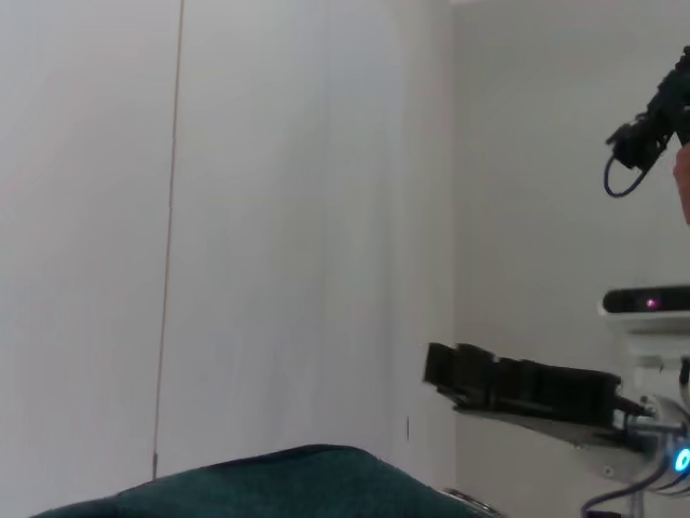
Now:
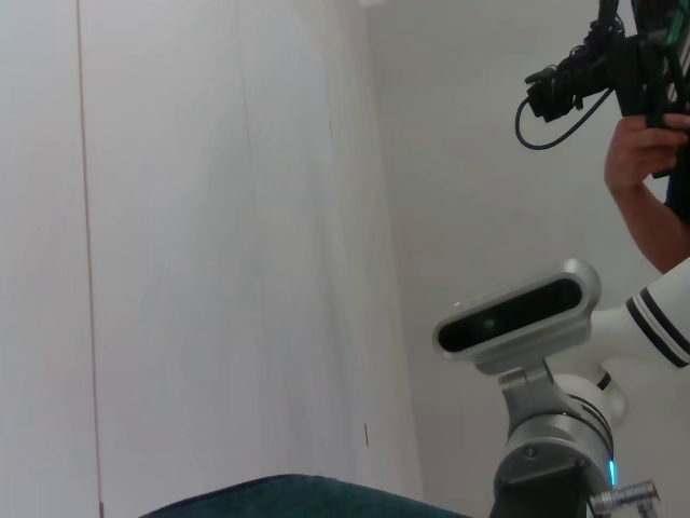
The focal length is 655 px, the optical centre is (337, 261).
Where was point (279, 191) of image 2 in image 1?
[351, 181]
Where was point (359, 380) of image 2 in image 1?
[407, 377]
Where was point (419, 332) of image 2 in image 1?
[472, 338]
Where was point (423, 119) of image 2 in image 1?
[500, 124]
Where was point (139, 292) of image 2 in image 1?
[212, 262]
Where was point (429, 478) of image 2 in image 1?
[466, 484]
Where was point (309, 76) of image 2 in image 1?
[392, 71]
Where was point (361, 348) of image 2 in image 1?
[413, 345]
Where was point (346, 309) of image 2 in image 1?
[402, 305]
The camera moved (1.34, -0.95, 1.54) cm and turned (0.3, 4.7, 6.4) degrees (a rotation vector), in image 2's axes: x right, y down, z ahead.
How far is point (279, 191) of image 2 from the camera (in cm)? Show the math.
In image 1: (351, 181)
Lens distortion: small
Corrected for the turn = (351, 181) rotated by (-0.3, -4.7, -6.4) degrees = (288, 186)
Disparity in x = 288 − 279 = 9 px, too small to triangulate
Estimated depth ≈ 108.8 cm
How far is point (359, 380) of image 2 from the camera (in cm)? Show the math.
In image 1: (407, 377)
Lens distortion: small
Corrected for the turn = (407, 377) rotated by (-0.3, -4.7, -6.4) degrees = (366, 374)
Disparity in x = 366 − 359 = 7 px, too small to triangulate
Estimated depth ≈ 130.2 cm
